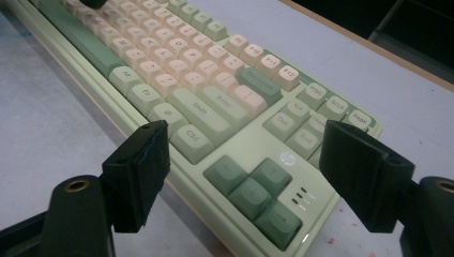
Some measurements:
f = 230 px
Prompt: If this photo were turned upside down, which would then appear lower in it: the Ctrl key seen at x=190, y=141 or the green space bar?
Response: the green space bar

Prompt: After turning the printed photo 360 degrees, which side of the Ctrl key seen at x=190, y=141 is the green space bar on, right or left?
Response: left

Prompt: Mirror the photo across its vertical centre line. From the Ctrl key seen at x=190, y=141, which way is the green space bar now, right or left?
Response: right

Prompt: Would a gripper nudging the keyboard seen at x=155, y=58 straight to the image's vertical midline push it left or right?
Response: right

